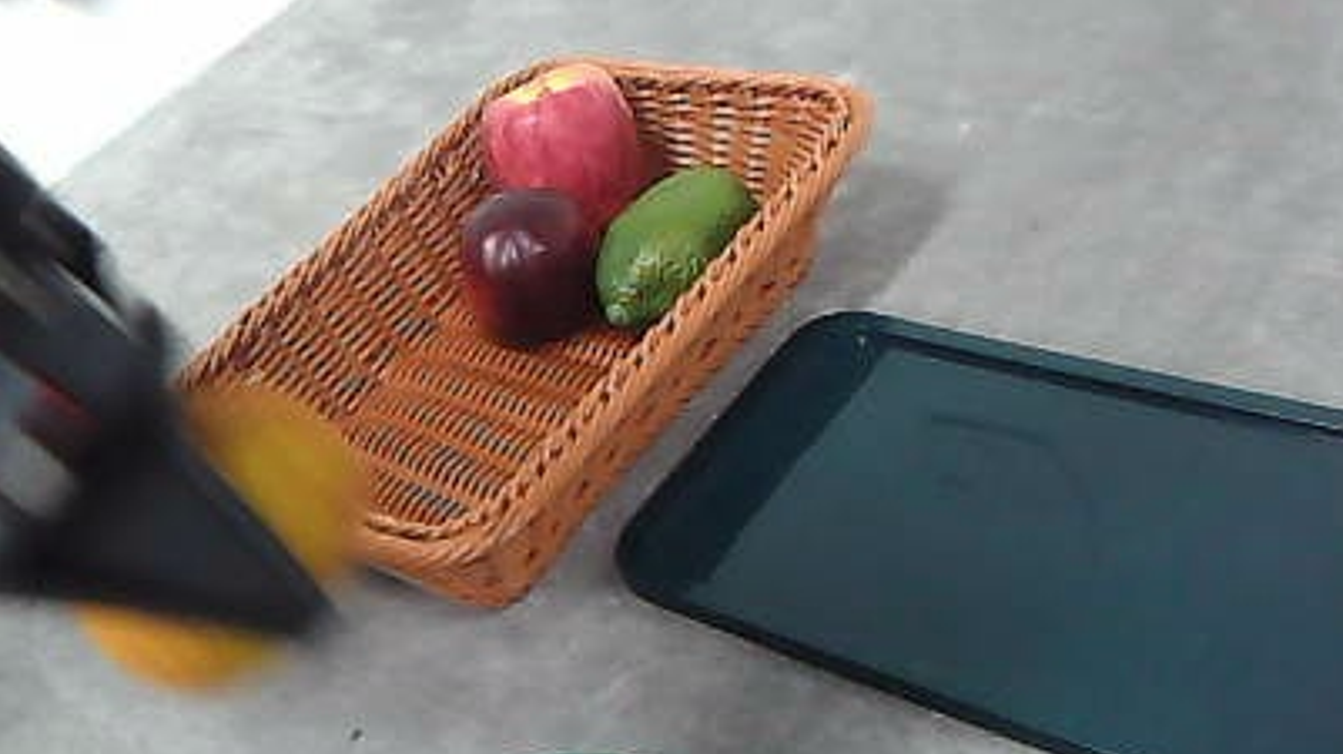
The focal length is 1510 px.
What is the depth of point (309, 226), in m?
0.79
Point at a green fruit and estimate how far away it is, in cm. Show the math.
Location: (681, 222)
Endpoints: (603, 306), (724, 172)
Apparent size = sqrt((724 - 603)^2 + (306 - 172)^2) = 181 px
True size: about 7.3 cm
Distance from the camera = focal length * true size / apparent size = 1510 * 7.3 / 181 = 60.9 cm
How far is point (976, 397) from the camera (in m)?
0.56
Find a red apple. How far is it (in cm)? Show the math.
Location: (560, 135)
Endpoints: (500, 187), (631, 121)
Apparent size = sqrt((631 - 500)^2 + (187 - 121)^2) = 147 px
True size: about 6.3 cm
Distance from the camera = focal length * true size / apparent size = 1510 * 6.3 / 147 = 64.7 cm
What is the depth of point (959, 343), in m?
0.58
